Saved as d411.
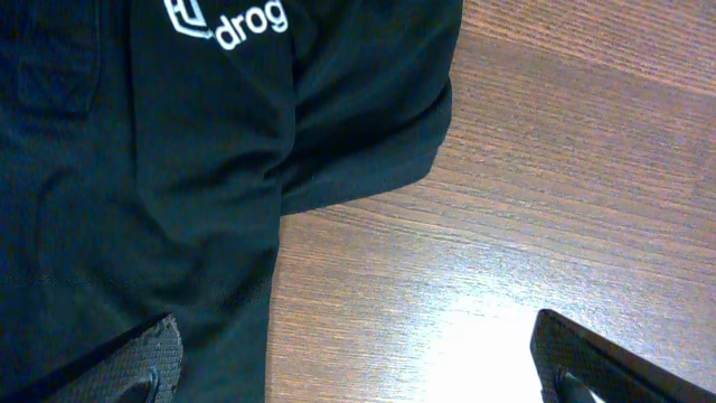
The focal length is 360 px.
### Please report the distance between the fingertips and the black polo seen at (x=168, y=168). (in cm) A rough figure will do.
About 11cm

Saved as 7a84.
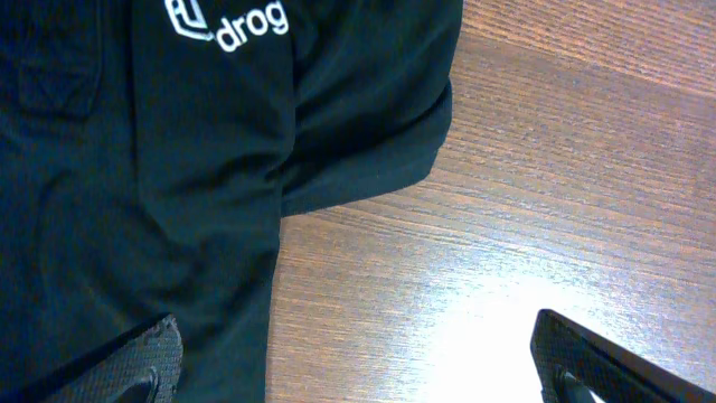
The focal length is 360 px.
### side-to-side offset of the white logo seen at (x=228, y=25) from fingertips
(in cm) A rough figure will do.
5cm left

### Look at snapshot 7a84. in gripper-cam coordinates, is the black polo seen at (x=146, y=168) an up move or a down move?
Up

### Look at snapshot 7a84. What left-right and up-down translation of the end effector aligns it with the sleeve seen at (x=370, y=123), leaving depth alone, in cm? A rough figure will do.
1cm right, 3cm up

